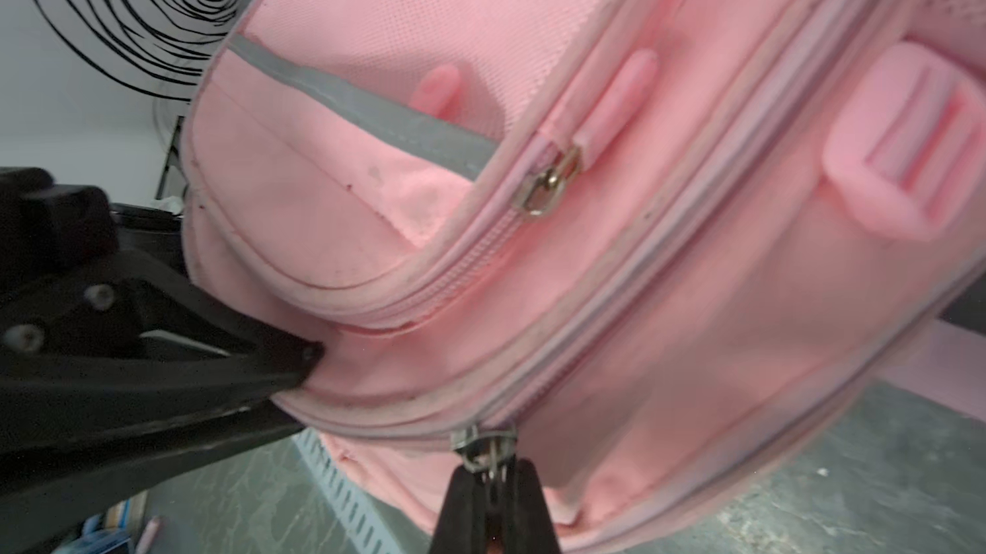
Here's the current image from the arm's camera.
### If the camera pans left, will the pink buckle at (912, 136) drift toward the middle of the frame?
No

### Hit the pink buckle from its right side, as seen in the image: would it move toward the picture's middle?
Yes

